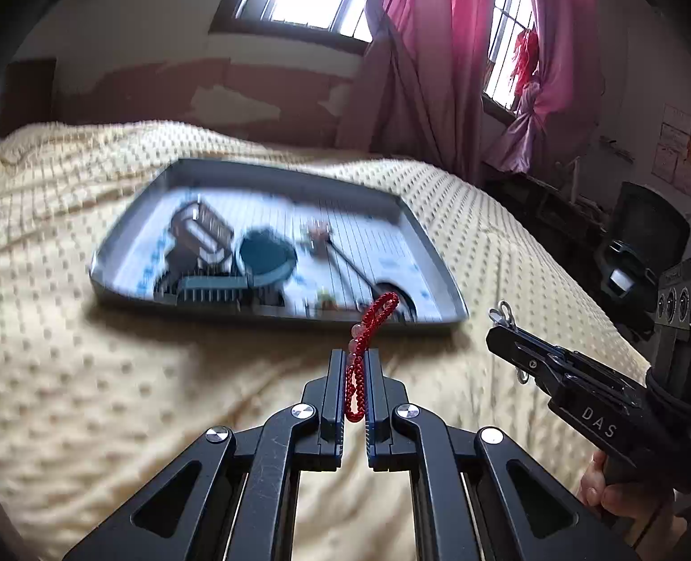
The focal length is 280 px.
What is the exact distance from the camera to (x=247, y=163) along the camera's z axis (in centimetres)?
34.1

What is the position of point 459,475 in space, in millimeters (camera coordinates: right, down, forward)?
(28, 47, 50)

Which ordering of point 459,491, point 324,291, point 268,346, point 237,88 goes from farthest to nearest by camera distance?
point 237,88
point 324,291
point 268,346
point 459,491

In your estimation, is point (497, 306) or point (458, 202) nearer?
point (497, 306)

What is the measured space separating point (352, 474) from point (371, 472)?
0.47 inches

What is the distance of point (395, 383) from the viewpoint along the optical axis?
0.096 m

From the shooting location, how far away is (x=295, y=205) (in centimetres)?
35.2

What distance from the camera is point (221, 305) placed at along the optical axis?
174 mm

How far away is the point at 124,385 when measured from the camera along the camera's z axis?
11.7 centimetres

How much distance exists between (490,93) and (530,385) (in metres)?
1.436

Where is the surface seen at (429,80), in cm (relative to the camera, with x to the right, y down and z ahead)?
(32.6, -79.3, 83.9)

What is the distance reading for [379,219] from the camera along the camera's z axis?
0.399 m

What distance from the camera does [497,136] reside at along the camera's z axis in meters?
1.090

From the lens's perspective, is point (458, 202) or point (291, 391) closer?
point (291, 391)

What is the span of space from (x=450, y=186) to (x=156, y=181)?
558mm

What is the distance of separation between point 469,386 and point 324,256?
7.63 inches

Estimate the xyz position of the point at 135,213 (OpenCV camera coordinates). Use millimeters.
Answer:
(-220, -71, 220)

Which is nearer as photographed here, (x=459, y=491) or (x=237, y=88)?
(x=459, y=491)

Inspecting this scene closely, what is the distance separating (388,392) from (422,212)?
396mm

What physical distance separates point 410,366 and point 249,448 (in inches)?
6.64

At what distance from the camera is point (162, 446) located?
0.103m

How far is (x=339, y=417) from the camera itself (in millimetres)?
76

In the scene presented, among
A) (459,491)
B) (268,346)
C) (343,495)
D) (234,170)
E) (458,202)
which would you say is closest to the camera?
(459,491)
